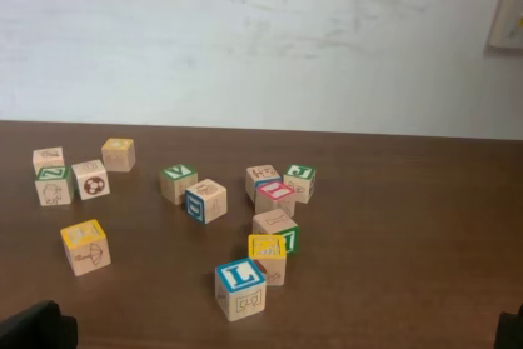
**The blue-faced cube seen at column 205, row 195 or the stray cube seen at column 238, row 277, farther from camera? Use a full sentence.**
Comparing the blue-faced cube seen at column 205, row 195 with the stray cube seen at column 238, row 277, the object at greater depth is the blue-faced cube.

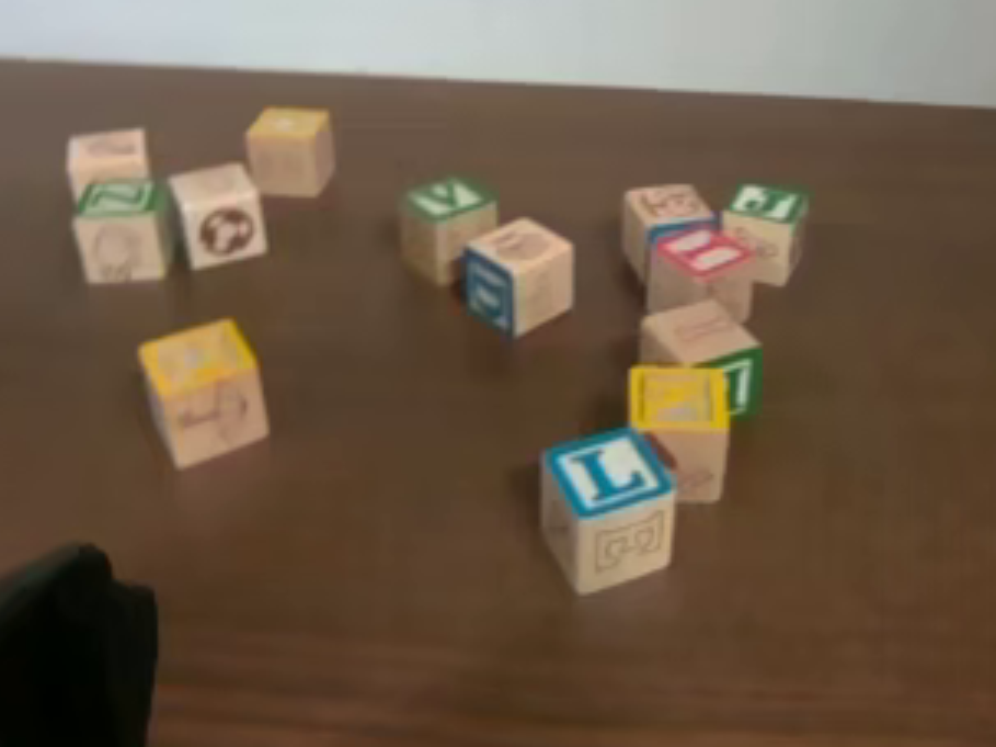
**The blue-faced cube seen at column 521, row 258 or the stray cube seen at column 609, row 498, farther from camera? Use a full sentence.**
Comparing the blue-faced cube seen at column 521, row 258 with the stray cube seen at column 609, row 498, the object at greater depth is the blue-faced cube.

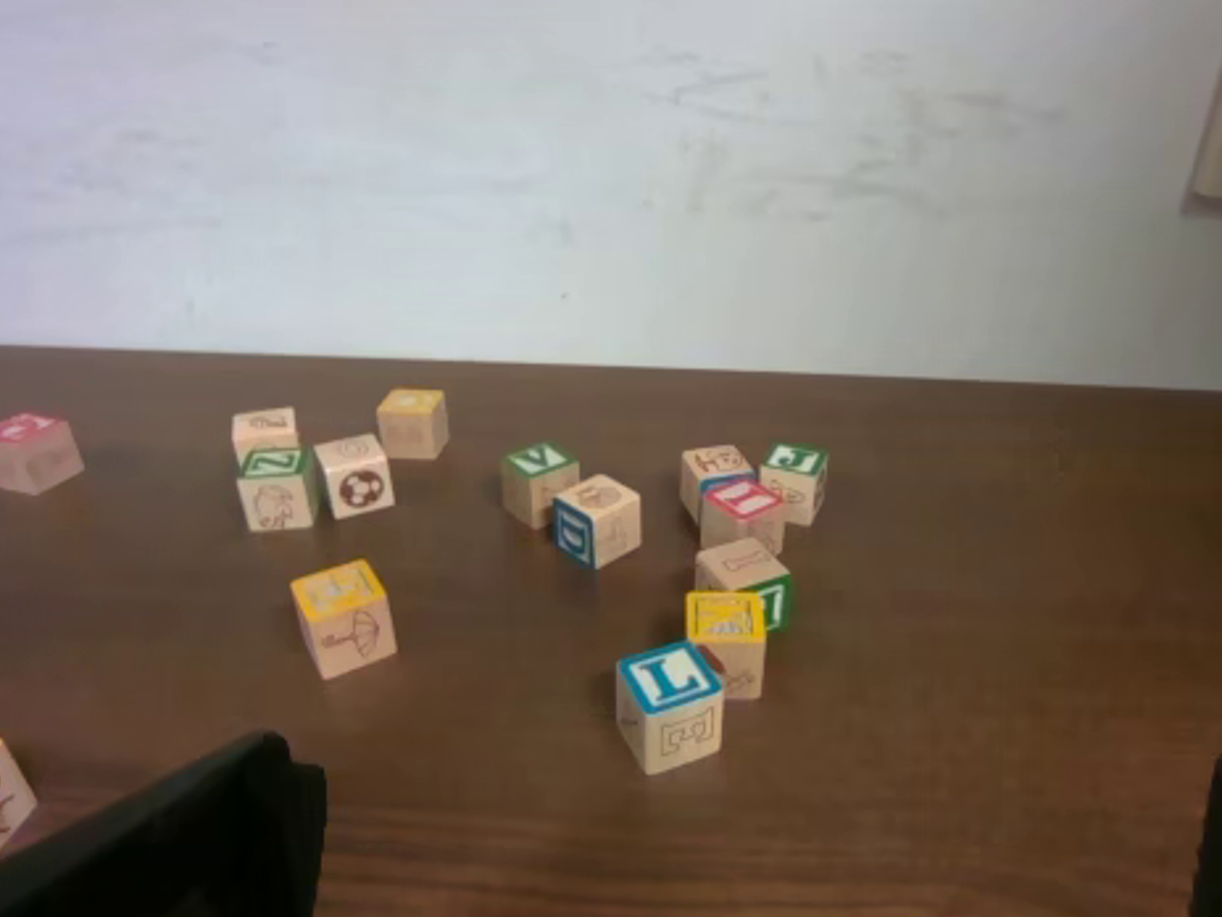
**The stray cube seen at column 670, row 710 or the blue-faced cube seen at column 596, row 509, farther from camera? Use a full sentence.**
Comparing the stray cube seen at column 670, row 710 with the blue-faced cube seen at column 596, row 509, the object at greater depth is the blue-faced cube.

